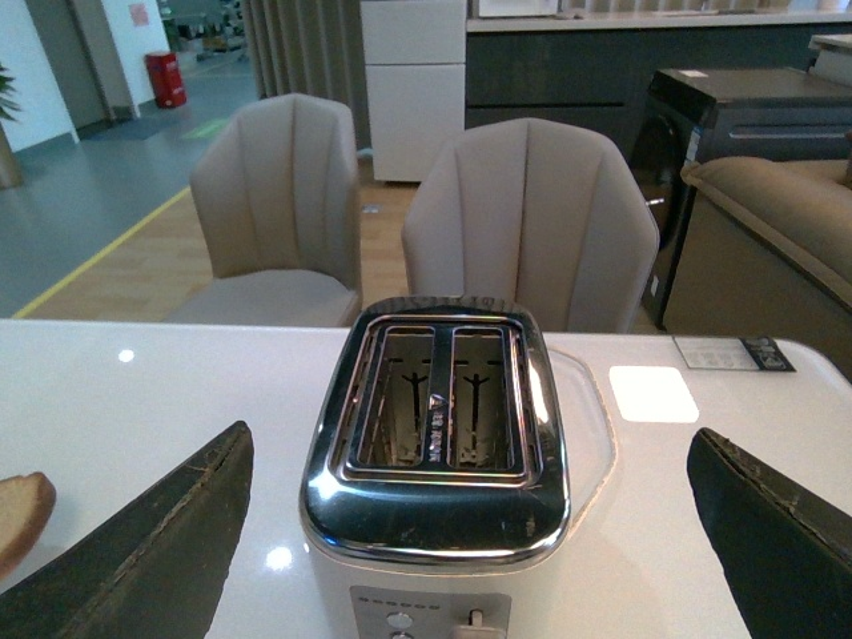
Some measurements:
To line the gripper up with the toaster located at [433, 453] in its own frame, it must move 6.0 inches down.
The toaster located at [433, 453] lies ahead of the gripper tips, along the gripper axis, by 6.2 inches.
